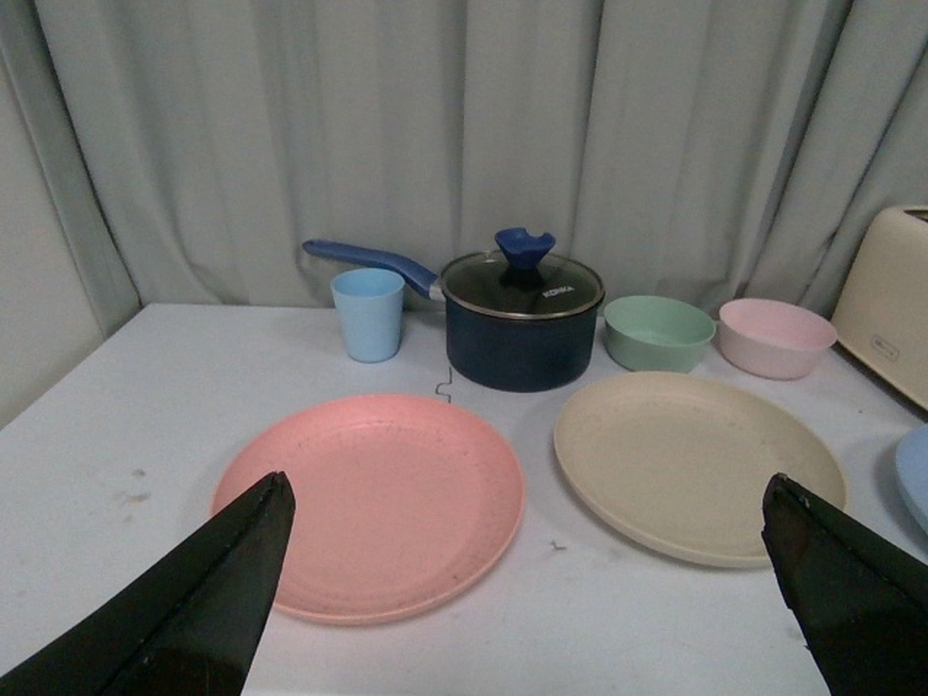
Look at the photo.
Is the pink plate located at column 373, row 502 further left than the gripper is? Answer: Yes.
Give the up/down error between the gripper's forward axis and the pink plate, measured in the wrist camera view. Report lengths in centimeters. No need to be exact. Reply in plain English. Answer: Around 25 centimeters down, I think.
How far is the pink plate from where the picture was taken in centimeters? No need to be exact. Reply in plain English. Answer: 44 centimeters or so.
